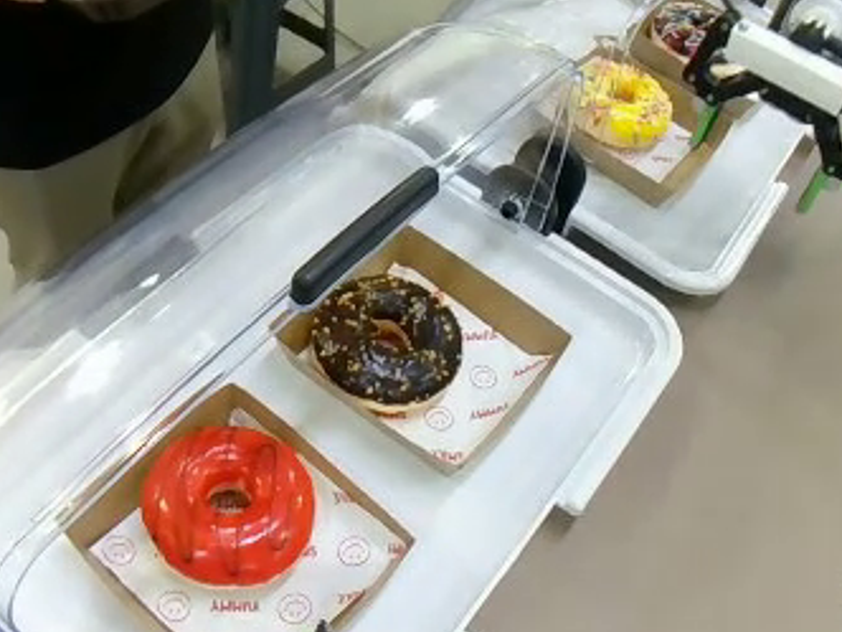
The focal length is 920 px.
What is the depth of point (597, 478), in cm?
60.1
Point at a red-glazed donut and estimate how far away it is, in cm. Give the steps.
Position in the image: (229, 503)
Edges: (143, 506), (313, 506)
Span in the image = 313 - 143 = 170 px
Real span: about 9.3 cm
Depth = focal length * real span / span in the image = 920 * 9.3 / 170 = 50.3 cm
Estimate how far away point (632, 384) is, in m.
0.66
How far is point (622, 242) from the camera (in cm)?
76.4
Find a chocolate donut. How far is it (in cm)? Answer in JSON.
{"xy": [389, 343], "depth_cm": 58.9}
